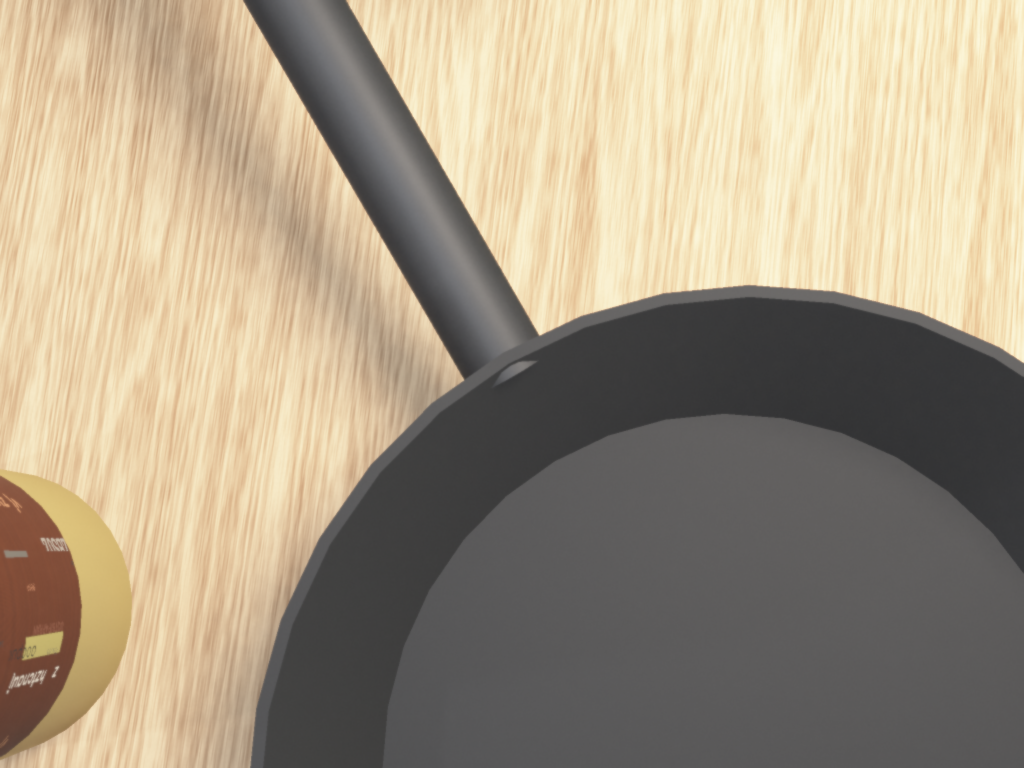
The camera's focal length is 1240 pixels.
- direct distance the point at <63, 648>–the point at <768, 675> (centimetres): 17.7
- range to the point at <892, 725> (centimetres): 32.8
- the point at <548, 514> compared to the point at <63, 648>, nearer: point at <63, 648>
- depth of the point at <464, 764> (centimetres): 32.7
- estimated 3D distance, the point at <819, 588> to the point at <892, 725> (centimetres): 4.0
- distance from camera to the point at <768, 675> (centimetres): 33.0
